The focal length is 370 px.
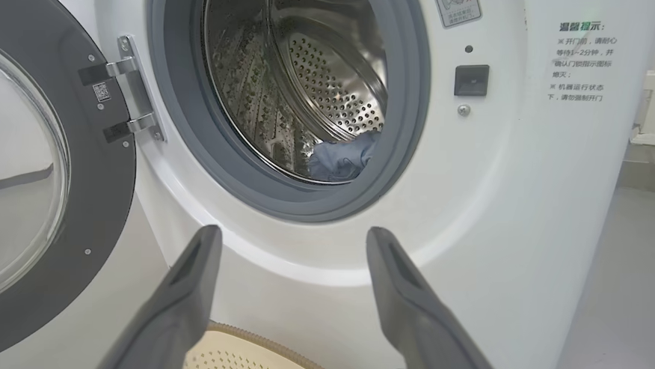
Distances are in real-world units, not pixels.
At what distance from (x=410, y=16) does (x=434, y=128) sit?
88 millimetres

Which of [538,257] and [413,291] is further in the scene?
[538,257]

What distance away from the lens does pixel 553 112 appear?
0.836ft

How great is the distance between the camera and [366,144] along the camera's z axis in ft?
1.649

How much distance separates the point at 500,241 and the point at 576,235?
51 millimetres

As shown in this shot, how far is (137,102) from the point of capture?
0.469m

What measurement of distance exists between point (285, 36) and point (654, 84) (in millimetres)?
925

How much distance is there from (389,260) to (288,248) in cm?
40.0

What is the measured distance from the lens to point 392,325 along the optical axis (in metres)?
0.085

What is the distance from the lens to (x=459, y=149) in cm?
31.5

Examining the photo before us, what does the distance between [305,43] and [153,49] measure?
37.8 centimetres

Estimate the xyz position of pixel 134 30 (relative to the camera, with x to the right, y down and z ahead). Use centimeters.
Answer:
(-23.7, -19.0, 43.3)

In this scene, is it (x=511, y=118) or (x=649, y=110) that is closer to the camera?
(x=511, y=118)

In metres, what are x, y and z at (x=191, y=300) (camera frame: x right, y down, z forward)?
(-0.030, 0.026, 0.076)

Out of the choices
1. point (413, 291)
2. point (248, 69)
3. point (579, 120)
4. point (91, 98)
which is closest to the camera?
point (413, 291)

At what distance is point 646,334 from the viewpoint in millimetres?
618

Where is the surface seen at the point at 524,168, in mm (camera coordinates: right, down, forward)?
(139, -11, 279)

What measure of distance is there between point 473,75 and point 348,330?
33.7 cm

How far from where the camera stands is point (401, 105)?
1.042ft

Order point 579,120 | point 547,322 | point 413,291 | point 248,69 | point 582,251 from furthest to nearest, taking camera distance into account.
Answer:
point 248,69
point 547,322
point 582,251
point 579,120
point 413,291

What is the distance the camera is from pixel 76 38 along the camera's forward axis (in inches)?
15.95

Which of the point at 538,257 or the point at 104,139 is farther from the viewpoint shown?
the point at 104,139

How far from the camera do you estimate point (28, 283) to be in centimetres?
42.9
